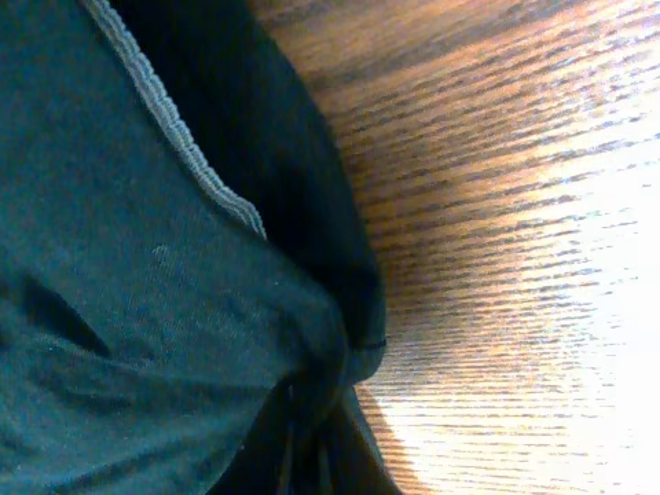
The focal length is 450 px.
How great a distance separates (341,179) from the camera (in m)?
0.078

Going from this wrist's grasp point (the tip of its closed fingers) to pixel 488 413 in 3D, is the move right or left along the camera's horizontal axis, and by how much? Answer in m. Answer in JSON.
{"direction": "right", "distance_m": 0.038}

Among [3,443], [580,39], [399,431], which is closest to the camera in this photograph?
[580,39]

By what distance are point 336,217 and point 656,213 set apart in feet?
0.156

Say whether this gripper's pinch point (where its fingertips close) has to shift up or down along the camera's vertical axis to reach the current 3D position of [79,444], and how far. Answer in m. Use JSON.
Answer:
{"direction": "down", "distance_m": 0.025}

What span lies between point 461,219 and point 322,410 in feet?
0.134

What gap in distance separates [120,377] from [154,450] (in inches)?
1.00

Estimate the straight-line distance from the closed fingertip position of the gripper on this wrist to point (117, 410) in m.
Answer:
0.056

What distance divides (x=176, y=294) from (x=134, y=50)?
1.90 inches

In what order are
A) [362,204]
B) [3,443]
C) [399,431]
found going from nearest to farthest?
[362,204], [399,431], [3,443]

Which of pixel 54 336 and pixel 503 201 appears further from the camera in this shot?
pixel 54 336

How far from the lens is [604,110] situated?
6.2 centimetres

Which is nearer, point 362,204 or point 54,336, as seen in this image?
point 362,204

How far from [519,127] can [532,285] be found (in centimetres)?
2.7

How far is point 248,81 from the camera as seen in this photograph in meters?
0.074

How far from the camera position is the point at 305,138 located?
76 mm

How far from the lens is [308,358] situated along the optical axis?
9.1 centimetres

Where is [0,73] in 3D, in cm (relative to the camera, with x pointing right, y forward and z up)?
(-6.5, 8.3, 3.4)

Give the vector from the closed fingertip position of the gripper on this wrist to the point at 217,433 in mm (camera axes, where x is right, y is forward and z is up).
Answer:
(-22, 14, -12)

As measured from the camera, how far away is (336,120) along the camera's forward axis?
0.074m

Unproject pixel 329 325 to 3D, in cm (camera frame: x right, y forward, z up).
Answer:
(0.0, 8.7, -1.5)

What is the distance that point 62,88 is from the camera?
0.082 meters

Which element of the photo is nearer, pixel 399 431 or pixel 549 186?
pixel 549 186

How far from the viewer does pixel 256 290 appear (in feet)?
0.288

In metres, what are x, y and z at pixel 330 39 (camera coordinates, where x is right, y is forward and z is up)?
(0.000, 0.069, 0.032)

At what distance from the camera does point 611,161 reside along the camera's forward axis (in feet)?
0.212

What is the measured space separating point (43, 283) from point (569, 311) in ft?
0.377
